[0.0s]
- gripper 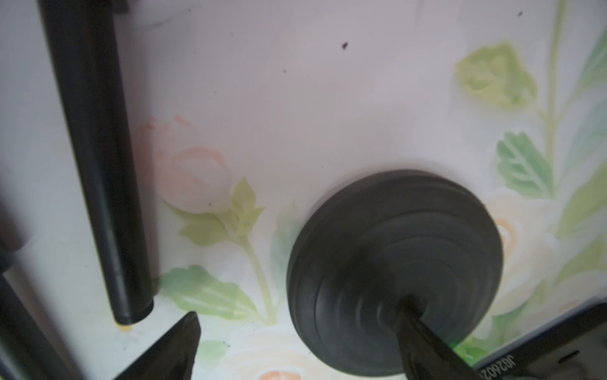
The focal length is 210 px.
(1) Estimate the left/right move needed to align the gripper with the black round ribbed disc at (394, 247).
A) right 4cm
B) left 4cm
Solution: A
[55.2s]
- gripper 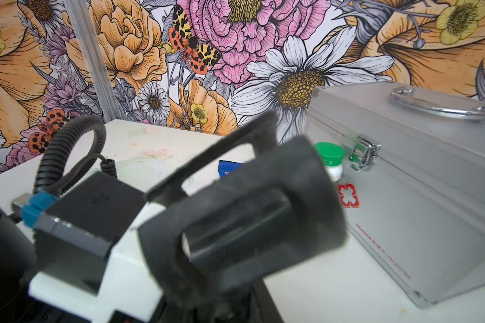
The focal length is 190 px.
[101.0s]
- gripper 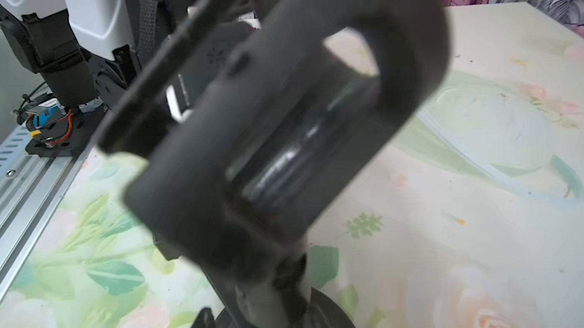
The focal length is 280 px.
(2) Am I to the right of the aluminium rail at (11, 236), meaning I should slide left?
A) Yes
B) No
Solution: A
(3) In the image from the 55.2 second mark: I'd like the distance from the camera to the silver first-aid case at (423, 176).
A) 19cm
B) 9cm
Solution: A
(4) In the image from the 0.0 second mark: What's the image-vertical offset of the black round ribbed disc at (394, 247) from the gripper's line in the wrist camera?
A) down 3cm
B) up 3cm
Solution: B
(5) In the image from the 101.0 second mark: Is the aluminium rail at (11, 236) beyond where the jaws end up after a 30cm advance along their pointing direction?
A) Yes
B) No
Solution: B
